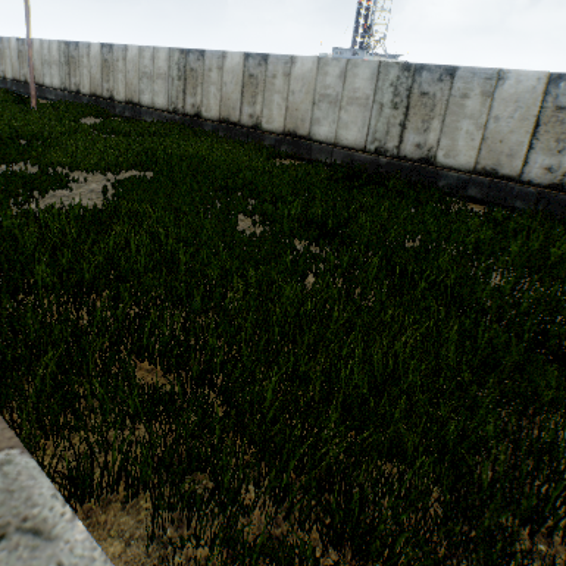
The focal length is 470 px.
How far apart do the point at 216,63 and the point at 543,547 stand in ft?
65.3

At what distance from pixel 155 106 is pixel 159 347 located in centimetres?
2067

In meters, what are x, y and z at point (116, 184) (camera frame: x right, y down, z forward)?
(-4.46, -2.65, 12.06)

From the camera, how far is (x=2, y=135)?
14.7m

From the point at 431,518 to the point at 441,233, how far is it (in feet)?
25.3

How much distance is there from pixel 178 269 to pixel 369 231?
162 inches

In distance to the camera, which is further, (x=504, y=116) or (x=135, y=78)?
(x=135, y=78)

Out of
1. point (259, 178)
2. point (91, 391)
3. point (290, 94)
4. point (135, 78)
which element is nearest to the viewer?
point (91, 391)

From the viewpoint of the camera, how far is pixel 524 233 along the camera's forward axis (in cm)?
1032

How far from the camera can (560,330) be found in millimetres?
6898

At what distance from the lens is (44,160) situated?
40.5 ft

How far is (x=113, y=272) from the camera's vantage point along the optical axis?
6.68m

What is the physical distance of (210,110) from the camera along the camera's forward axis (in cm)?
2035

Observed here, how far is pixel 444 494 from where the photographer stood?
13.2 feet

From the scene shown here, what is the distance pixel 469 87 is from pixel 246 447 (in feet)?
43.1

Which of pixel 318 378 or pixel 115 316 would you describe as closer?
pixel 318 378

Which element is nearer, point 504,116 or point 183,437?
point 183,437

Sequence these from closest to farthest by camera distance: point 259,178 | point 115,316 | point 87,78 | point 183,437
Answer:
point 183,437 → point 115,316 → point 259,178 → point 87,78

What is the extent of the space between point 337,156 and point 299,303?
1165cm

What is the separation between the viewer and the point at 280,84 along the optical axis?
17726mm

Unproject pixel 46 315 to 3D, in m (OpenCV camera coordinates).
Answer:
(-2.86, 0.38, 5.46)

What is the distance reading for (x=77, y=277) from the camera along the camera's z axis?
5966 mm

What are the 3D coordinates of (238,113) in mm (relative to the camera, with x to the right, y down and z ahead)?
(-1924, -7221, 19397)
